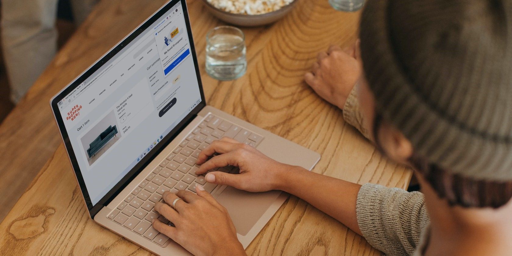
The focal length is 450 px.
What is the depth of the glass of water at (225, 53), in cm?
115.9
